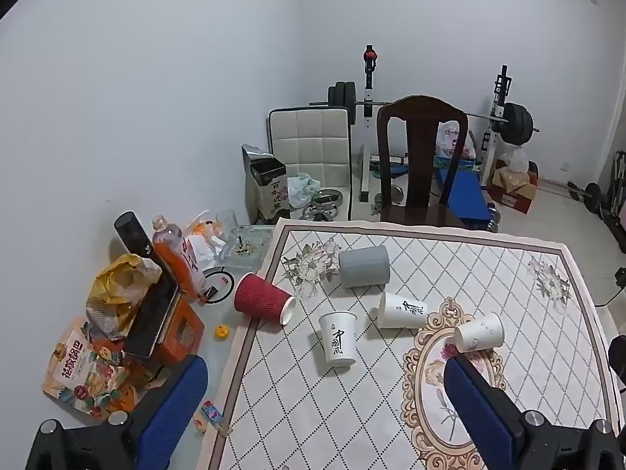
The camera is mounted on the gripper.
Operator: To tow the drink bottle located at (179, 254) over to the grey cup located at (364, 266), which way should the robot drag it, right or left?
Robot: right
Operator: To line the red ribbed cup located at (263, 300) up vertically with the grey cup located at (364, 266) in the picture, must the red ribbed cup located at (263, 300) slide to the right?
Robot: yes
